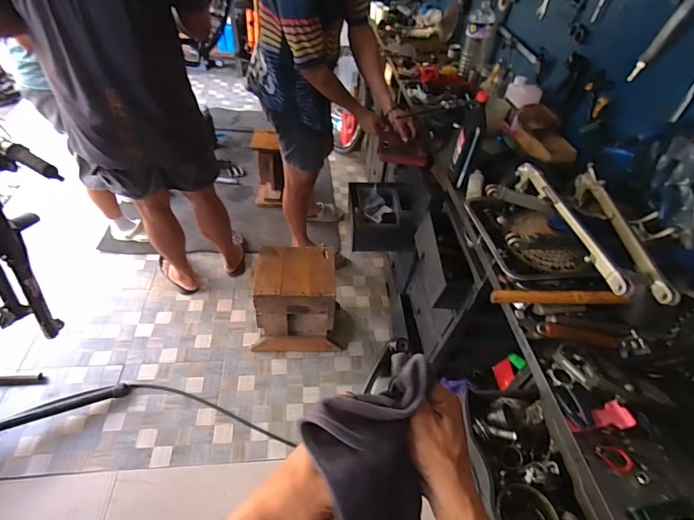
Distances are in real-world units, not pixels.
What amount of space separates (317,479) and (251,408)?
128.8cm

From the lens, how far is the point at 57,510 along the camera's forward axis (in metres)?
1.233

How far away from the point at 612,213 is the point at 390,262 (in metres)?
1.091

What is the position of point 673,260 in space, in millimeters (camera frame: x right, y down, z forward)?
(733, 2, 867)

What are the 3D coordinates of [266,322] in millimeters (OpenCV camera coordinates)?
(-322, 250, 1539)

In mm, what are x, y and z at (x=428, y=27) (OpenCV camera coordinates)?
(459, -1322, 2151)

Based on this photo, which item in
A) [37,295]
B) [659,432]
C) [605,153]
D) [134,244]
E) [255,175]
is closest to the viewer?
[659,432]

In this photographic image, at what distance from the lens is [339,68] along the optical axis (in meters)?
2.568

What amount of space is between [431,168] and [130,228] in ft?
5.186

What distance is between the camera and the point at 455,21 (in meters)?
1.932

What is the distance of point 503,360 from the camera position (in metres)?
1.346

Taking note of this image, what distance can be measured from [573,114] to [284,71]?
94.0cm

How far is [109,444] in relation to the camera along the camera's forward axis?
53.86 inches

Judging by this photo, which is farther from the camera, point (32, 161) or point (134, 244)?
point (134, 244)

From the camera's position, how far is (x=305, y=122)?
54.16 inches

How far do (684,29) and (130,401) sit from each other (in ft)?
6.115

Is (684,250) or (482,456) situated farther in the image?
(684,250)

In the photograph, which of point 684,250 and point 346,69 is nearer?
point 684,250

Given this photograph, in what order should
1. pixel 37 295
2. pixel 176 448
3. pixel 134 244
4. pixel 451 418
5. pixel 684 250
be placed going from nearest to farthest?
pixel 451 418, pixel 684 250, pixel 37 295, pixel 176 448, pixel 134 244

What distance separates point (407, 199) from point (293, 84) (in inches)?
24.00

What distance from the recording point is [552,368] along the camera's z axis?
0.741 meters

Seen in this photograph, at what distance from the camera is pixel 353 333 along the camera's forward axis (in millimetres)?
1777

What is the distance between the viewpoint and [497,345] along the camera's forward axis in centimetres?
136.8
